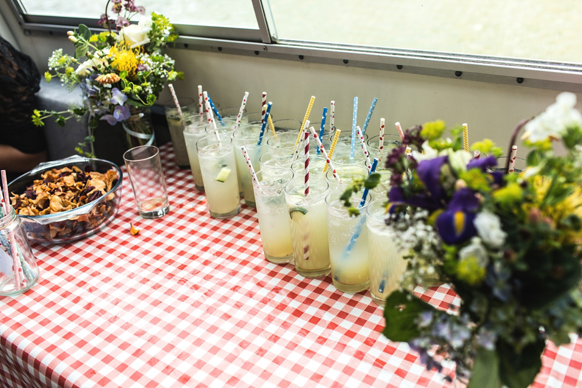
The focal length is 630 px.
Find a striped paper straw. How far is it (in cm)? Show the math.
Pixel: (307, 163)
Opposite edges: (306, 196), (307, 131)
Size in the image = √((307 - 306)² + (196 - 131)²) = 65 px
Actual size ≈ 8.5 cm
Distance = focal length · actual size / size in the image = 630 · 8.5 / 65 = 82.4 cm
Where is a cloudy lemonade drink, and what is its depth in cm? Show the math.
Pixel: (347, 243)
Opposite edges: (341, 188), (352, 291)
Size in the image = √((352 - 341)² + (291 - 188)²) = 104 px
Actual size ≈ 13.7 cm
Distance = focal length · actual size / size in the image = 630 · 13.7 / 104 = 83.0 cm
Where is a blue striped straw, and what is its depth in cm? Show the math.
Pixel: (361, 218)
Opposite edges: (345, 257), (376, 157)
Size in the image = √((376 - 345)² + (257 - 157)²) = 105 px
Actual size ≈ 13.6 cm
Distance = focal length · actual size / size in the image = 630 · 13.6 / 105 = 81.6 cm
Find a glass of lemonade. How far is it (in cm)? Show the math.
Pixel: (382, 253)
Opposite edges: (376, 199), (382, 304)
Size in the image = √((382 - 376)² + (304 - 199)²) = 105 px
Actual size ≈ 13.2 cm
Distance = focal length · actual size / size in the image = 630 · 13.2 / 105 = 79.2 cm
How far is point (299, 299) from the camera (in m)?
0.858
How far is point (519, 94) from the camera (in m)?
0.888
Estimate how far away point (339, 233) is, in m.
0.819
